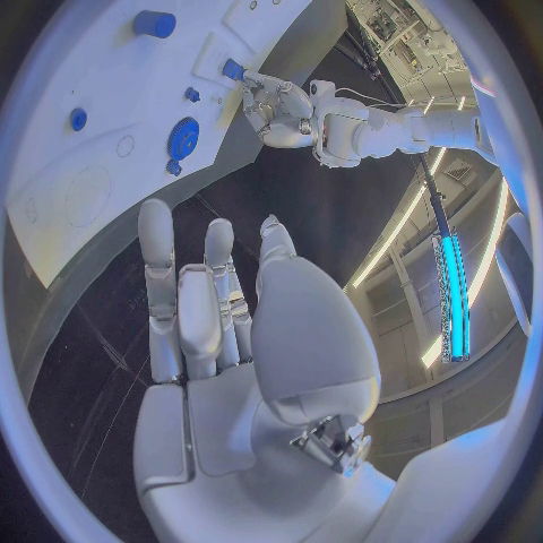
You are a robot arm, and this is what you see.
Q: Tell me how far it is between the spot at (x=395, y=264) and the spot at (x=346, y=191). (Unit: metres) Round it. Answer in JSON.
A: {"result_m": 2.0}
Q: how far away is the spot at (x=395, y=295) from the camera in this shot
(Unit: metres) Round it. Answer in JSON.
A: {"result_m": 2.1}
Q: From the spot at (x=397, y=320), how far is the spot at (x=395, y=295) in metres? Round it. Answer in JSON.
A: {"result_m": 0.4}
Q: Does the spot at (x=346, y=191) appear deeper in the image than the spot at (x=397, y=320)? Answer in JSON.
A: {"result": false}
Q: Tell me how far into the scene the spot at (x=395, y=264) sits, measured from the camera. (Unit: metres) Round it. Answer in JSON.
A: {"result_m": 2.0}
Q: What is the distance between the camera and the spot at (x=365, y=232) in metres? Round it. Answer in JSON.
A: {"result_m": 1.1}
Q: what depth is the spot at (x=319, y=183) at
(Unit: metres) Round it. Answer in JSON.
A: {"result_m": 0.9}
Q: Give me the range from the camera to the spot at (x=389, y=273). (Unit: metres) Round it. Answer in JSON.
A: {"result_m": 2.3}
